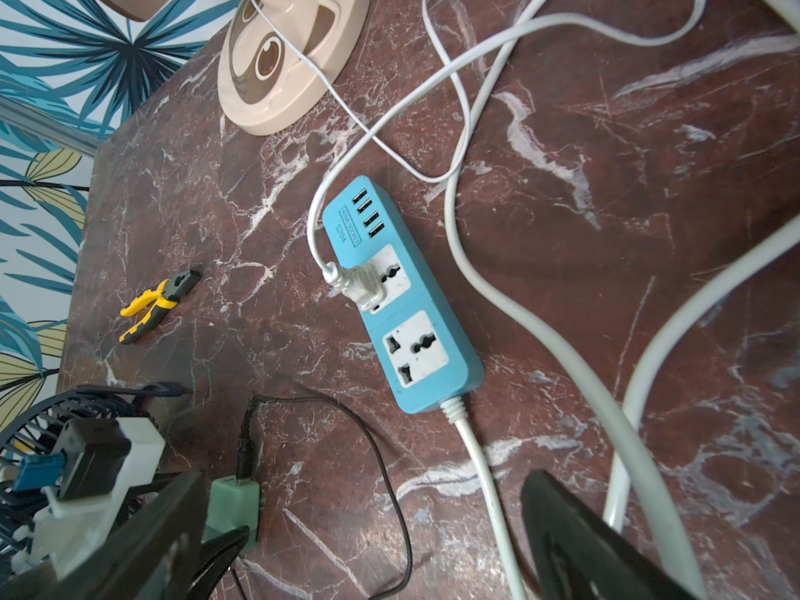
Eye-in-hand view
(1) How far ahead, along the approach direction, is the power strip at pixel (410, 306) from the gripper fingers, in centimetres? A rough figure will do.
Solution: 12
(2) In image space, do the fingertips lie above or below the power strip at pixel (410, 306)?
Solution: below
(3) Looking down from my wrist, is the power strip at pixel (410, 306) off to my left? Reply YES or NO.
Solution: NO
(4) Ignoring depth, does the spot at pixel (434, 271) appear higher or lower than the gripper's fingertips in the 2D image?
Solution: higher
